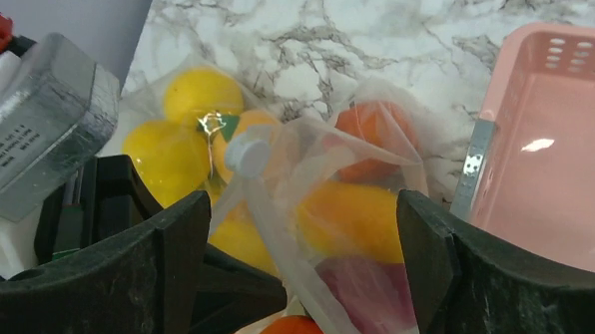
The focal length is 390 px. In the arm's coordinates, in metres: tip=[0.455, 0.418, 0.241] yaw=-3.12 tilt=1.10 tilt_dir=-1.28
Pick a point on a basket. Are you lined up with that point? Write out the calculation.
Basket: at (549, 182)
Where the gripper would land if lowered vertically: (426, 204)
Gap right in the picture: about 0.093 m
Gap up in the picture: about 0.014 m
Picture right, in the arm's axes = (cos(yaw), sin(yaw)) = (cos(-3.12), sin(-3.12)) = (-1.000, -0.022)
Picture up, in the arm's axes = (-sin(yaw), cos(yaw)) = (0.022, -1.000)
Move = gap right * picture right + gap up * picture up = 0.093 * (-1.000, -0.022) + 0.014 * (0.022, -1.000) = (-0.093, -0.016) m
New position = tip + move = (0.455, 0.418) + (-0.093, -0.016) = (0.362, 0.402) m
Distance to move = sqrt((-0.093)^2 + (-0.016)^2) = 0.094 m
Lined up (within 0.02 m)? 0.094 >= 0.02, so no
